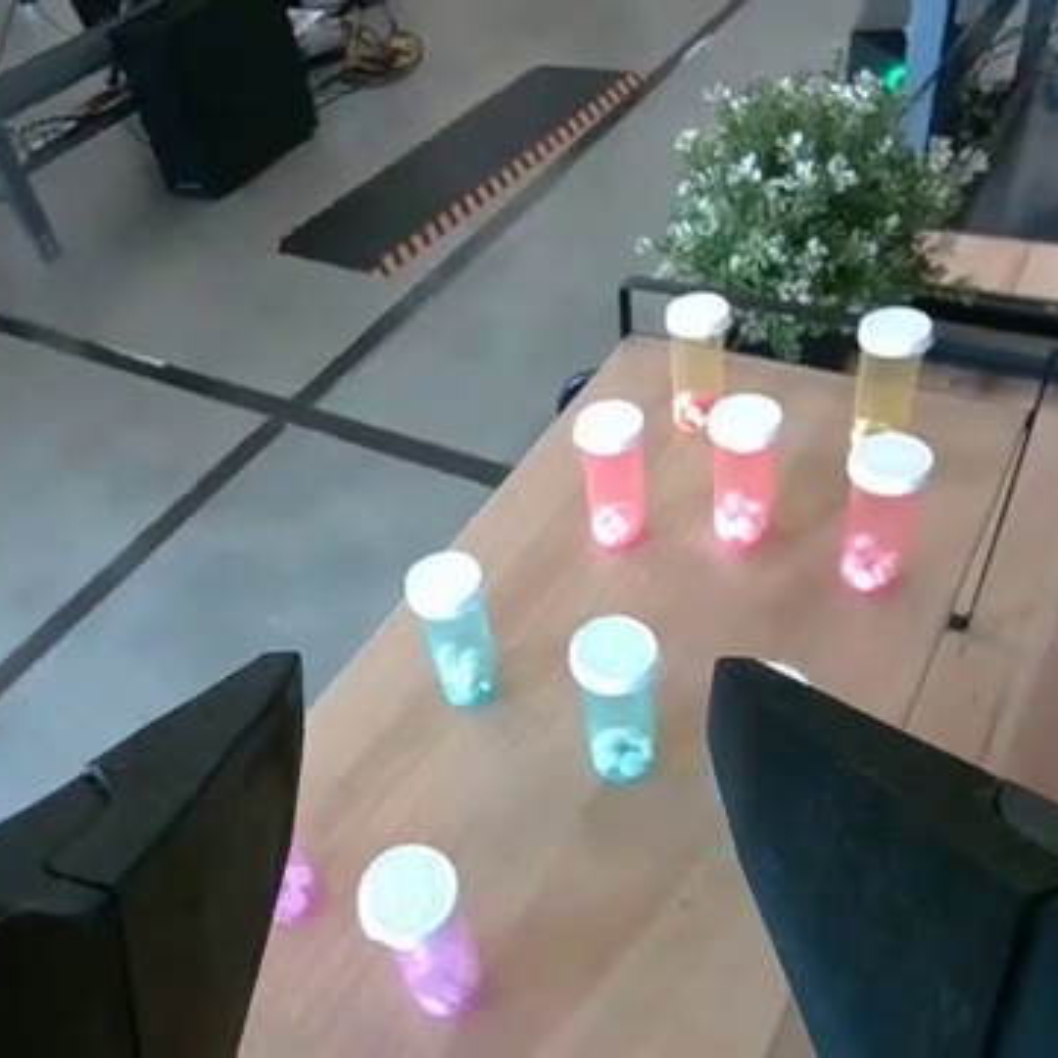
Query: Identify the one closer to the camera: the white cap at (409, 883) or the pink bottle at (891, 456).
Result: the white cap
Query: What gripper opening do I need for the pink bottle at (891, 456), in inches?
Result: about 1 inch
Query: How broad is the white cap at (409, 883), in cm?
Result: about 3 centimeters
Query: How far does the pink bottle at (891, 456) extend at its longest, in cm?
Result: about 6 centimeters
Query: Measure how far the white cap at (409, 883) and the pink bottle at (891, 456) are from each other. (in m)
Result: about 0.22 meters
